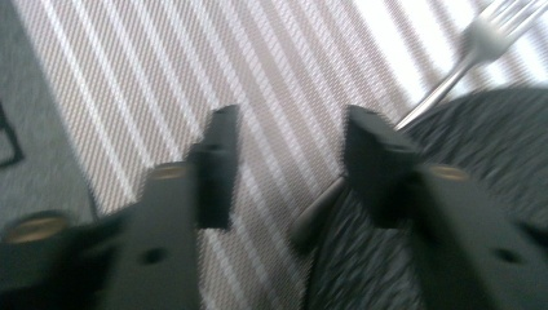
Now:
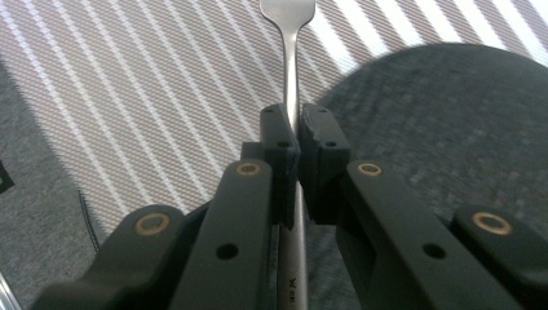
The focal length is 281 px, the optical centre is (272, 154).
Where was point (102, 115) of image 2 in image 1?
[136, 124]
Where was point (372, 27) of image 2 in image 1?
[449, 58]
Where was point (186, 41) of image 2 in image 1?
[240, 51]
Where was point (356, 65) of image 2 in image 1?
[426, 99]
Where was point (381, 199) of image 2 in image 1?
on the gripper
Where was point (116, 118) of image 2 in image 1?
[151, 129]
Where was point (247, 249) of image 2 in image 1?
on the gripper
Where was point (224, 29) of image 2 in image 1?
[283, 41]
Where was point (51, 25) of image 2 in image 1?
[92, 15]
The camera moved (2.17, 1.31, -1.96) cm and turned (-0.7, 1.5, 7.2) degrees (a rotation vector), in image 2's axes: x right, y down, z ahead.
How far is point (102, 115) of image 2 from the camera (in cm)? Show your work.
Match in image 1: (136, 124)
Lens distortion: small
With the camera's turn undone = (136, 124) rotated by (0.7, -1.5, -7.2) degrees = (124, 138)
Shift in y = 138 - 115 = 23 px
Pixels from centre = 138 - 154 = -16 px
Depth = (focal length · move down - pixels from centre · move ahead) / shift = (281 · 1.31 - (-16) · (-1.96)) / 23 = (368.11 - 31.36) / 23 = 336.75 / 23 = 14.6 cm
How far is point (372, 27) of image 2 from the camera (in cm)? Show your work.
Match in image 1: (449, 58)
Lens distortion: small
With the camera's turn undone = (449, 58) rotated by (0.7, -1.5, -7.2) degrees = (426, 35)
Shift in x = 426 - 372 = 54 px
Pixels from centre = 426 - 272 = 154 px
Depth = (focal length · move right - pixels from centre · move ahead) / shift = (281 · 2.17 - 154 · (-1.96)) / 54 = (609.77 - (-301.84)) / 54 = 911.61 / 54 = 16.9 cm
